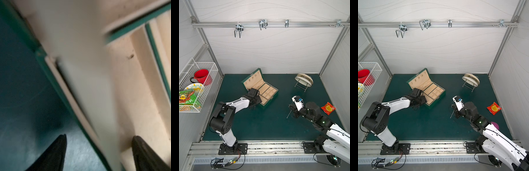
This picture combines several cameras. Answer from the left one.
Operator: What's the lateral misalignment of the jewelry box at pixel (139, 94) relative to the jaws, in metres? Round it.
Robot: 0.04m right
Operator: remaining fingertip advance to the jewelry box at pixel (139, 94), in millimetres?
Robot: about 18mm
